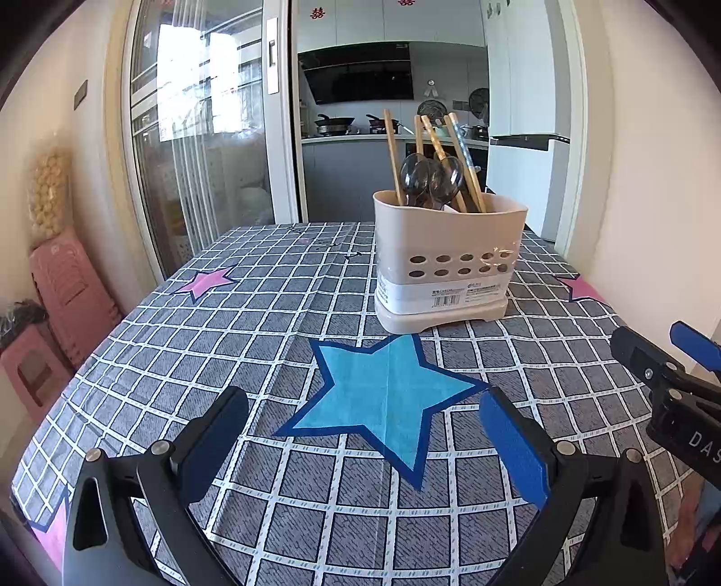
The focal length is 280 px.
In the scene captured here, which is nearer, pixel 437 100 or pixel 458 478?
pixel 458 478

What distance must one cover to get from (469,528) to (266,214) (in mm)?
792

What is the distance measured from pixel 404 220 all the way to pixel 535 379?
0.619ft

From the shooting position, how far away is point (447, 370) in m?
0.241

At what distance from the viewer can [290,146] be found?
54.9 centimetres

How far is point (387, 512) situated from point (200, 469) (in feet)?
0.421

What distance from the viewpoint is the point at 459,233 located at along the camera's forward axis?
0.755ft

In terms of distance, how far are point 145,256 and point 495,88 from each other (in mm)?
1705

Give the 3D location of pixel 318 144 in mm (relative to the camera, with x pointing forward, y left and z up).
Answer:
(1801, 338, 1219)

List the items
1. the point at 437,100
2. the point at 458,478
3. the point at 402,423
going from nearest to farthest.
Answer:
the point at 458,478, the point at 402,423, the point at 437,100

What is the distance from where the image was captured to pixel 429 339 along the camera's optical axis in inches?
10.89

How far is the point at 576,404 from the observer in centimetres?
18.8

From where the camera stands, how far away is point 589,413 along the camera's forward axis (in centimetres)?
17.6

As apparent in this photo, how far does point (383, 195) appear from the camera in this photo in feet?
0.887

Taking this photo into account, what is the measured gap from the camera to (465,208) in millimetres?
282

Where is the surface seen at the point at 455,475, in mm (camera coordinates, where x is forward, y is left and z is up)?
(158, -63, -113)

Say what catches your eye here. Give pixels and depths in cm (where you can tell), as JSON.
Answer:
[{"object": "beige utensil holder", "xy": [444, 266], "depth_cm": 25.0}, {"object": "glass sliding door", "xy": [203, 135]}, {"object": "checked tablecloth", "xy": [225, 325], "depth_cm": 30.7}]

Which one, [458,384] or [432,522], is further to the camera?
[458,384]
